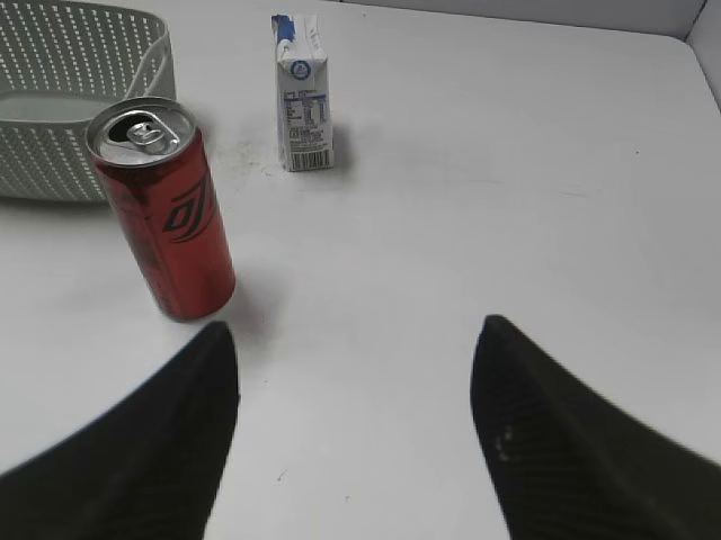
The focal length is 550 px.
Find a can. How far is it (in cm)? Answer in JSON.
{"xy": [143, 141], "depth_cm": 28.0}
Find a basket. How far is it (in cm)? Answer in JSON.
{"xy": [73, 59], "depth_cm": 49.7}
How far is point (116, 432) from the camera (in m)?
0.077
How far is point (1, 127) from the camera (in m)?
0.362
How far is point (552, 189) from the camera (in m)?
0.475
